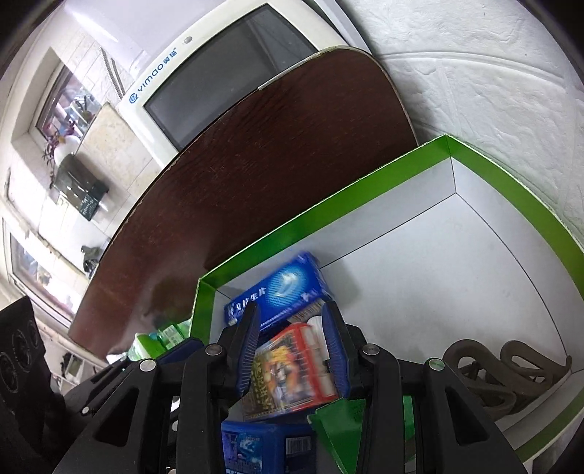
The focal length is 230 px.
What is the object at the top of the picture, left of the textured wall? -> a screen with a white frame
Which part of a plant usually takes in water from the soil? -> the roots
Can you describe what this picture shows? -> A black gripper reaches into an open bin holding several colourful items, with a screen and a pale wall behind it.
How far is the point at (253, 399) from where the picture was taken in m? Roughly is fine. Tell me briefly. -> Roughly 0.14 m.
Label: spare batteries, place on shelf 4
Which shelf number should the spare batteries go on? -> shelf 4
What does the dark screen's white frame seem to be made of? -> It seems to be made of plastic.
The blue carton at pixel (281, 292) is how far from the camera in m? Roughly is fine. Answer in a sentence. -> I'd estimate 0.19 m.
